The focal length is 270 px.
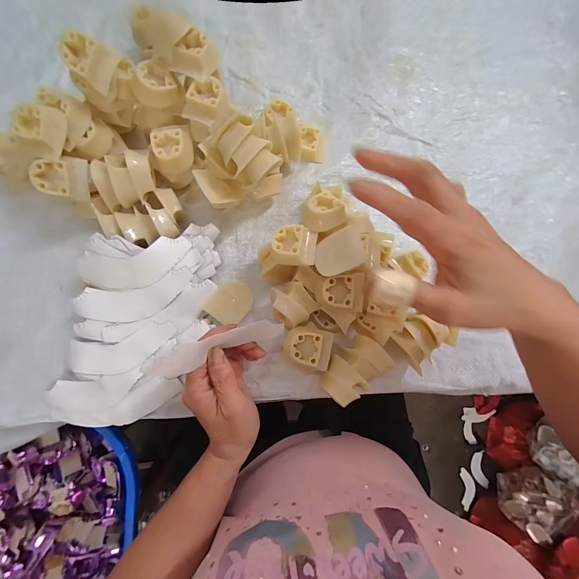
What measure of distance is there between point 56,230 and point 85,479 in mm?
369

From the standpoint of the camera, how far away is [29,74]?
0.35 metres

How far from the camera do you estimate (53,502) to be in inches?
14.62

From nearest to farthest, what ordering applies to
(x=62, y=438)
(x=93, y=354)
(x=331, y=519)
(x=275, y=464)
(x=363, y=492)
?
(x=331, y=519) < (x=363, y=492) < (x=93, y=354) < (x=275, y=464) < (x=62, y=438)

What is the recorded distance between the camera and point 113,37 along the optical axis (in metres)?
0.35

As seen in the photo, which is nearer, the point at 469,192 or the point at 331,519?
the point at 331,519

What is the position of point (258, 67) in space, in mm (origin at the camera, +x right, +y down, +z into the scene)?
(-40, -281, 348)

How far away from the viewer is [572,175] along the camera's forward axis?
345 millimetres

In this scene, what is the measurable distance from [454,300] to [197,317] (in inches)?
9.38

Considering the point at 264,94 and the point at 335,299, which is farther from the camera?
the point at 264,94

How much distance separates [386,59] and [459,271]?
1.129 feet

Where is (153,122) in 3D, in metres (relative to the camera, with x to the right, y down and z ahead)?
(-0.143, -0.177, 0.290)

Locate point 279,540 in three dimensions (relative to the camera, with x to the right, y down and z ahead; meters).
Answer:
(-0.007, 0.172, 0.188)

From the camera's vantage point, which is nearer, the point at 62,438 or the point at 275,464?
the point at 275,464

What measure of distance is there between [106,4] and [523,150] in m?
0.56

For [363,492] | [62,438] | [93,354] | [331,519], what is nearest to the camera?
[331,519]

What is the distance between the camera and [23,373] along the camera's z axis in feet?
0.95

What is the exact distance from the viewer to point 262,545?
0.604ft

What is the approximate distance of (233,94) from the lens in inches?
13.29

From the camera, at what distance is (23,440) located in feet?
1.04

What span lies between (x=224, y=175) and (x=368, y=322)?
0.21 m

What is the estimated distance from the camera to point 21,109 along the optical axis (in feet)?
0.77

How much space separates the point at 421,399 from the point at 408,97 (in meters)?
0.99
